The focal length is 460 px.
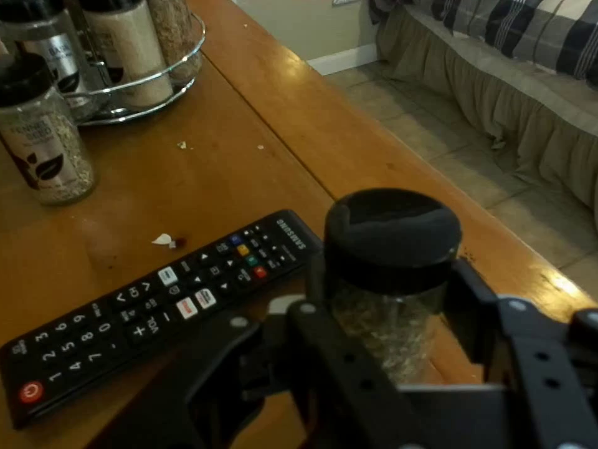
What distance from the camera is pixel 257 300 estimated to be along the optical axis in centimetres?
23.9

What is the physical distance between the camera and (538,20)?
1397mm

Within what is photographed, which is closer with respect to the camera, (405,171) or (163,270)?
(163,270)

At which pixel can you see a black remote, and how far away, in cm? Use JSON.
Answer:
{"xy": [164, 311], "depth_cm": 22.2}

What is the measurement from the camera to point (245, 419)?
0.12 metres

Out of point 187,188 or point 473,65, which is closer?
point 187,188

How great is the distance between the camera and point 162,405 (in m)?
0.09

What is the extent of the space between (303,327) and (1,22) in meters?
0.31

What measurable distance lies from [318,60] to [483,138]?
33.16 inches

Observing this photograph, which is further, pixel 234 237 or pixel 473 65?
pixel 473 65

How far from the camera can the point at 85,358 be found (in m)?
0.20

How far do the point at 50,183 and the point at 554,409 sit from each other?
12.00 inches

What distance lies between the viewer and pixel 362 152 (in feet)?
1.12

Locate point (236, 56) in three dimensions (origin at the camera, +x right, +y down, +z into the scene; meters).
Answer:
(-0.063, -0.168, 0.458)

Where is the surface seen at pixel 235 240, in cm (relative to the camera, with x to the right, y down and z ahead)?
(-3.5, 0.9, 25.1)

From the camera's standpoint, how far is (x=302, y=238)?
254 mm

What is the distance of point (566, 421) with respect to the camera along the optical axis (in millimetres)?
75

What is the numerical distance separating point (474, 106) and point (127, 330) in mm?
1849
